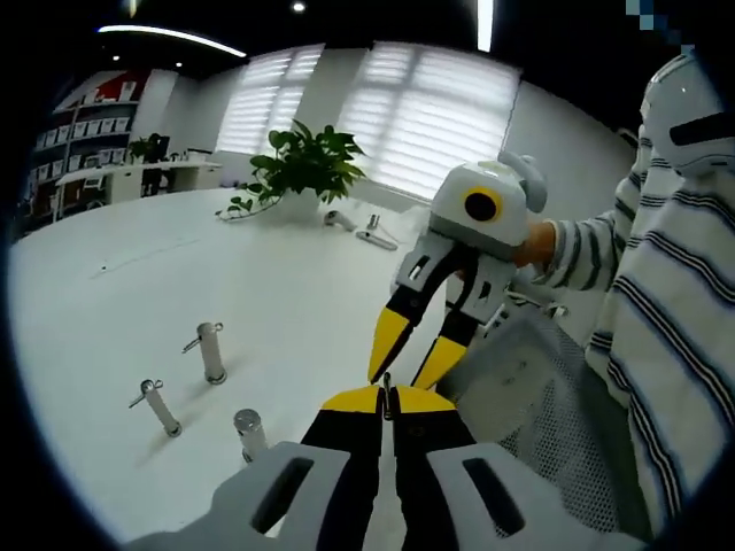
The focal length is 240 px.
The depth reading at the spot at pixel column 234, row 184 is 2.86 meters.
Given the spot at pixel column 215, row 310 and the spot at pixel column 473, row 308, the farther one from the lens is the spot at pixel column 215, row 310.
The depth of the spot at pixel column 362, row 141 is 2.26 meters.
